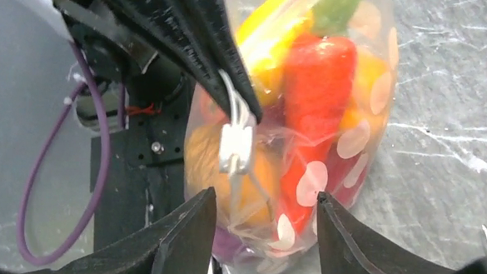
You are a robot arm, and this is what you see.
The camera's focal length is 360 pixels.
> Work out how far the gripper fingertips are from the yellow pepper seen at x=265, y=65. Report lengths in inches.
Estimated at 2.5 inches.
